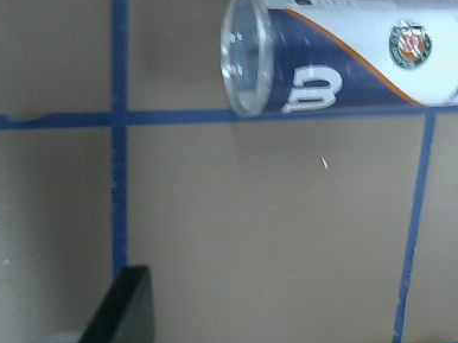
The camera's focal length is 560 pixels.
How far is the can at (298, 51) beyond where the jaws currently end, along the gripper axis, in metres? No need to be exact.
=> approx. 0.16 metres
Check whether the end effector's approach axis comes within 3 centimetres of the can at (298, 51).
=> no
